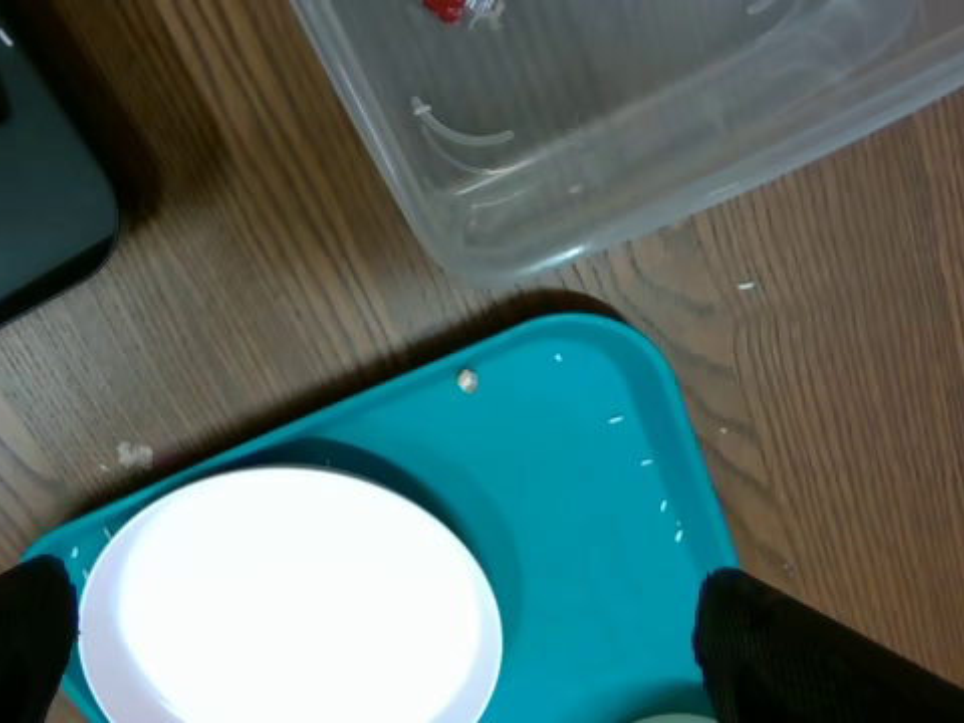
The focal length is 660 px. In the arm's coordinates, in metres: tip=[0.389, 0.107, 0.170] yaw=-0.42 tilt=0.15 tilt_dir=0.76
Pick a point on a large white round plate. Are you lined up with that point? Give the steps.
Large white round plate: at (290, 603)
Spot straight below the gripper: (362, 309)
Offset right in the picture ≈ -0.034 m
Offset up in the picture ≈ -0.137 m
Picture right, in the arm's axes = (cos(yaw), sin(yaw)) = (cos(-0.42), sin(-0.42)) = (0.913, -0.408)
Picture up, in the arm's axes = (-sin(yaw), cos(yaw)) = (0.408, 0.913)
Move = offset right × picture right + offset up × picture up = -0.034 × (0.913, -0.408) + (-0.137) × (0.408, 0.913) = (-0.087, -0.111) m
New position = tip + move = (0.389, 0.107) + (-0.087, -0.111) = (0.302, -0.004) m
Length of the move = √((-0.087)² + (-0.111)²) = 0.141 m
Lined up (within 0.02 m)? 0.141 ≥ 0.02, so no
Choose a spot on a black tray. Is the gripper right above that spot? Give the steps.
Black tray: at (17, 181)
Spot straight below the gripper: (362, 309)
Offset right in the picture ≈ -0.127 m
Offset up in the picture ≈ 0.049 m
Picture right, in the arm's axes = (cos(yaw), sin(yaw)) = (cos(-0.42), sin(-0.42)) = (0.913, -0.408)
Picture up, in the arm's axes = (-sin(yaw), cos(yaw)) = (0.408, 0.913)
Move = offset right × picture right + offset up × picture up = -0.127 × (0.913, -0.408) + 0.049 × (0.408, 0.913) = (-0.096, 0.097) m
New position = tip + move = (0.389, 0.107) + (-0.096, 0.097) = (0.293, 0.204) m
Length of the move = √((-0.096)² + 0.097²) = 0.136 m
Lined up (within 0.02 m)? 0.136 ≥ 0.02, so no
